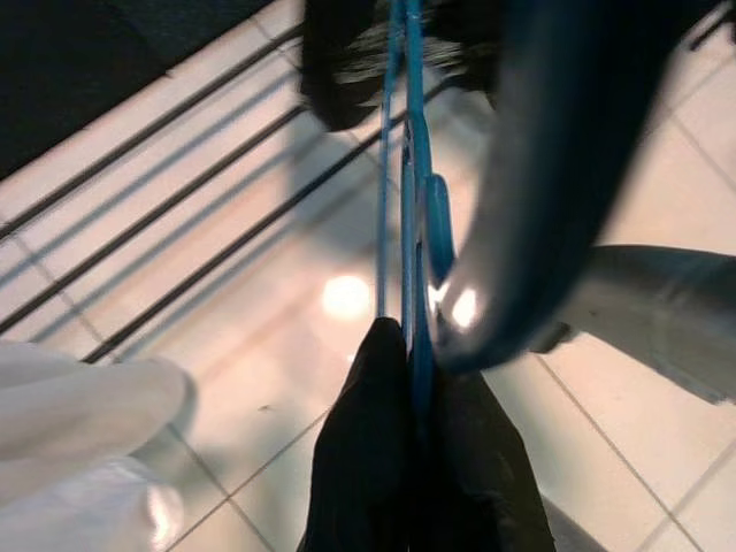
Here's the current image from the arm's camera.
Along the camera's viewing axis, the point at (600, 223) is 7.1 cm out.
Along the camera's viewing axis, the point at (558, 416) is 86.1 cm out.
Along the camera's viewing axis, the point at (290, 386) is 79.3 cm out.
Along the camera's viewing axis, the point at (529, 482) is 6.8 cm out.
